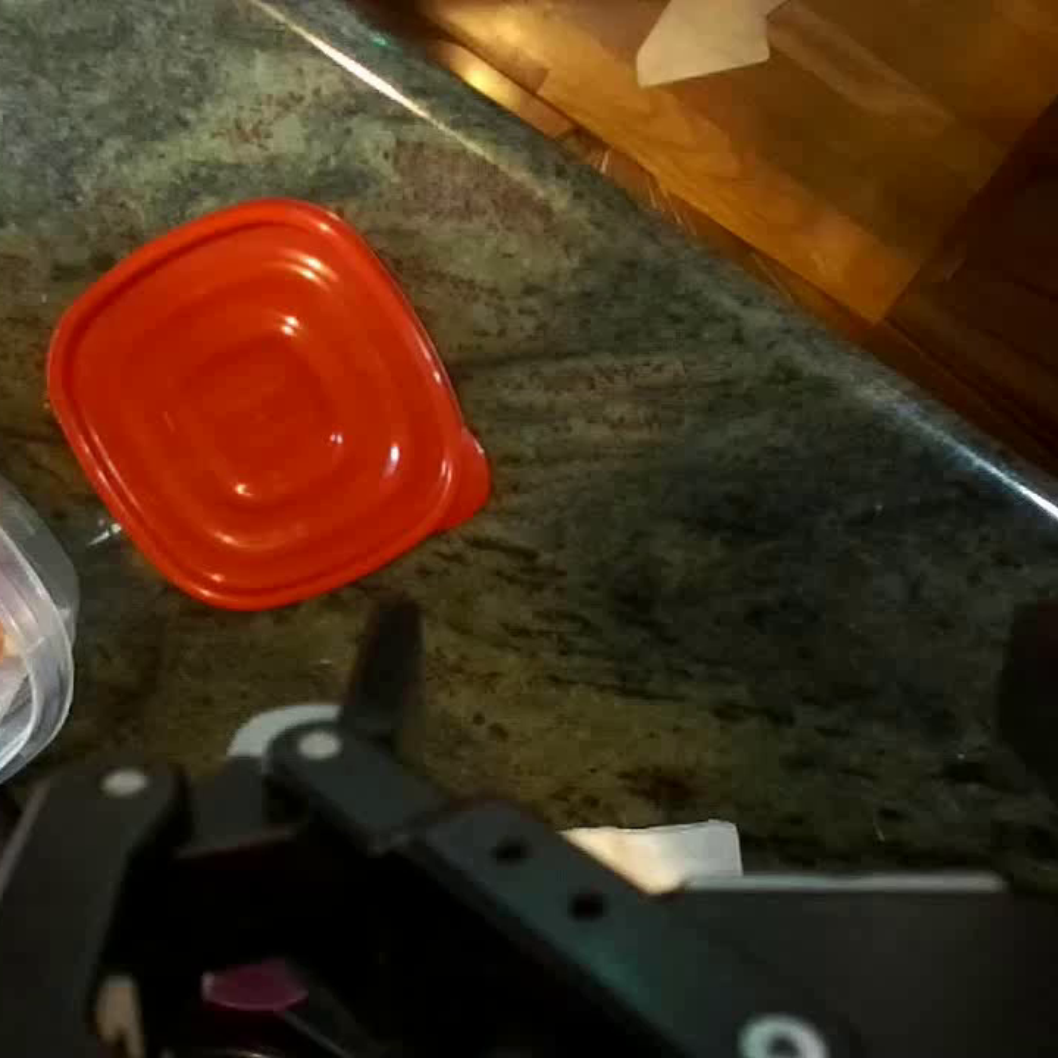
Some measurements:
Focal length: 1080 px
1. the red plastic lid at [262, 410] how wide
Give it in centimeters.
15.9 centimeters
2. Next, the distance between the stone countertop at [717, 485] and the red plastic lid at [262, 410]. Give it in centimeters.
19.2 centimeters
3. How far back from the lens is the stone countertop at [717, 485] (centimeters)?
44.5 centimeters
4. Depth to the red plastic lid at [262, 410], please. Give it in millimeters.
450 millimeters
